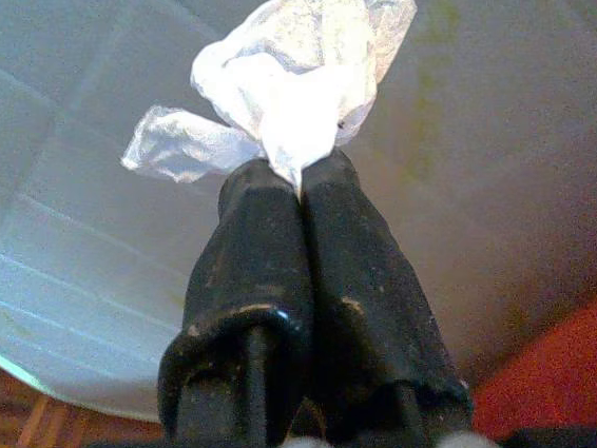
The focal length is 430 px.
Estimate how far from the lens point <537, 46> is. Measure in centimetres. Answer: 19.9 cm
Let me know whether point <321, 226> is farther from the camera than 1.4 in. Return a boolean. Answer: true
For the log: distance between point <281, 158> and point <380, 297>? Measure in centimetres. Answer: 3.7 cm
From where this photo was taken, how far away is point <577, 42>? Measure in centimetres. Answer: 19.6 cm
